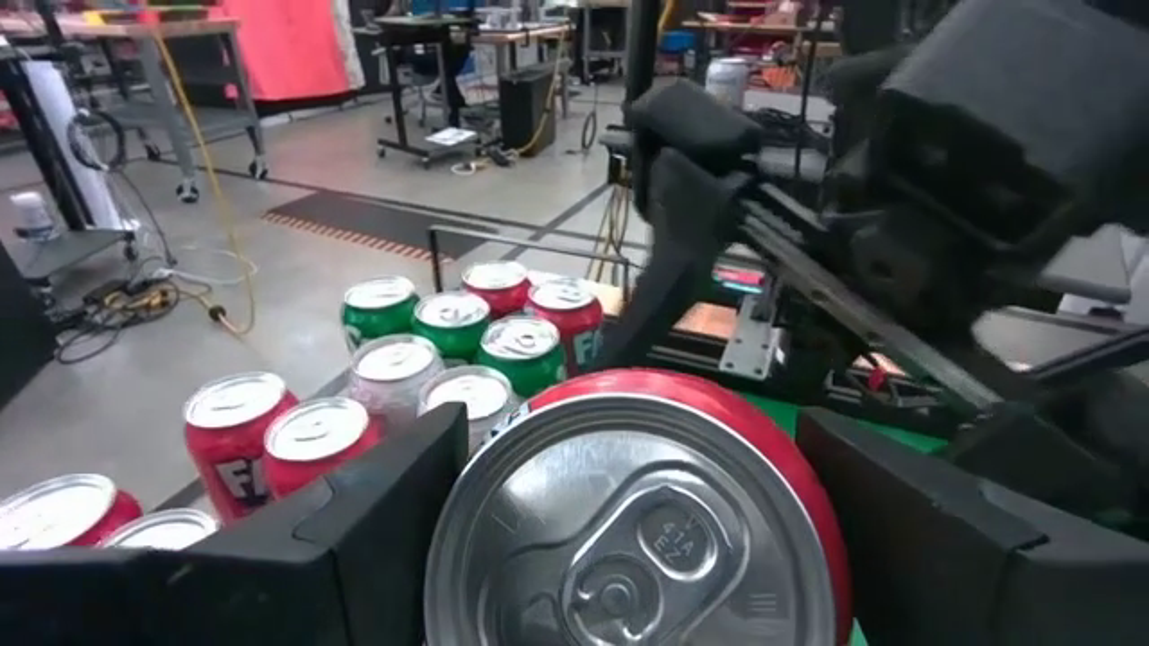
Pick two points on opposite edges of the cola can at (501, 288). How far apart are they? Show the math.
Actual size ≈ 4.6 cm
Endpoints: (472, 292), (527, 286)
Size in the image = sqrt((527 - 472)^2 + (292 - 286)^2) = 55 px
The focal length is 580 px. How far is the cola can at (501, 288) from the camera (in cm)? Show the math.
Distance = focal length * actual size / size in the image = 580 * 4.6 / 55 = 48.5 cm
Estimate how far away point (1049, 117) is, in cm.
12.0
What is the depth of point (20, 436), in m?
1.793
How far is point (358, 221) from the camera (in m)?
3.279
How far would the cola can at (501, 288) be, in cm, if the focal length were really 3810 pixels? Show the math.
Distance = focal length * actual size / size in the image = 3810 * 4.6 / 55 = 318.7 cm
